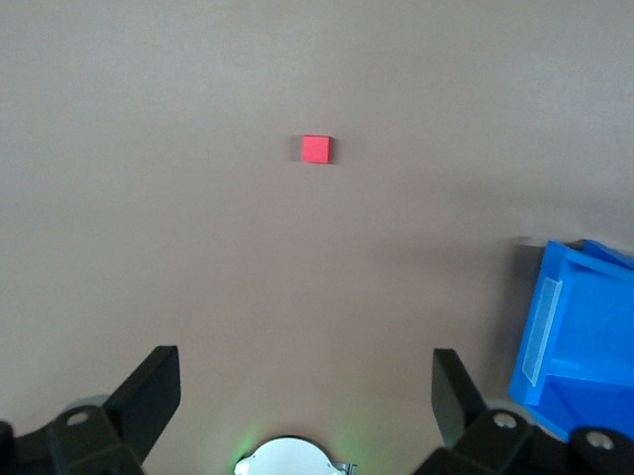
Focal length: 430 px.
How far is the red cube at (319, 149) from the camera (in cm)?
56.8
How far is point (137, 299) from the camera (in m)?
0.649
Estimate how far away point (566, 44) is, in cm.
54.3
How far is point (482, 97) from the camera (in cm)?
56.2
